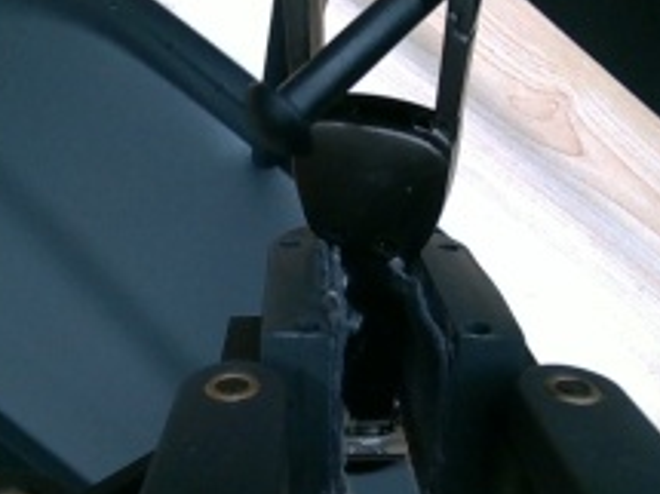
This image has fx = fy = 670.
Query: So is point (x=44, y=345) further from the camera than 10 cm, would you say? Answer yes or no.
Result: Yes
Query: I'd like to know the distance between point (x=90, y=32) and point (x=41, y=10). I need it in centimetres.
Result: About 2.0 cm
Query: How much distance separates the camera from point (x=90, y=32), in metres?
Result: About 0.250 m
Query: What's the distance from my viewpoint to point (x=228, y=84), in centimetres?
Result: About 25.1 cm
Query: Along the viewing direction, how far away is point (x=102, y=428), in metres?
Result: About 0.233 m
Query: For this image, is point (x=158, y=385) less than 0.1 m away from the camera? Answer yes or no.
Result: No
